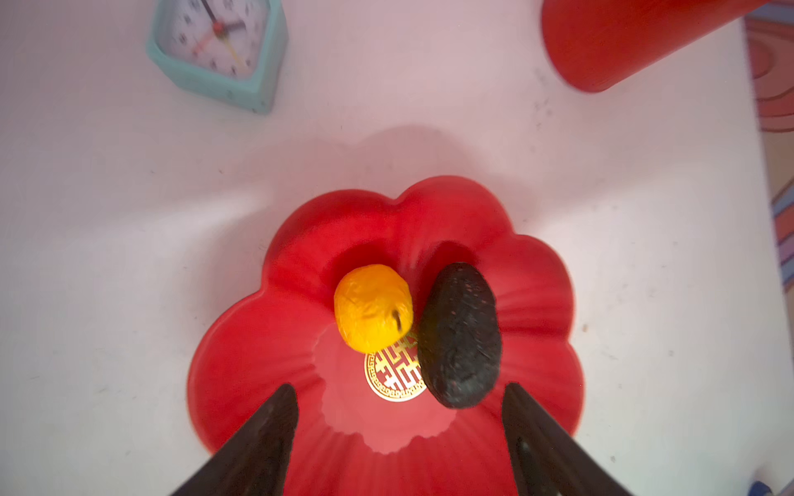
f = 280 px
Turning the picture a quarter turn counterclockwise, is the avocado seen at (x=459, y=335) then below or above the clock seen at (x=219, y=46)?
above
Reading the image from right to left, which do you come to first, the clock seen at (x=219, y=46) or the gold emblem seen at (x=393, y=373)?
the gold emblem
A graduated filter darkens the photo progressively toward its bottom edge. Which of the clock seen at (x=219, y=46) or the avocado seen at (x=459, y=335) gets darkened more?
the avocado
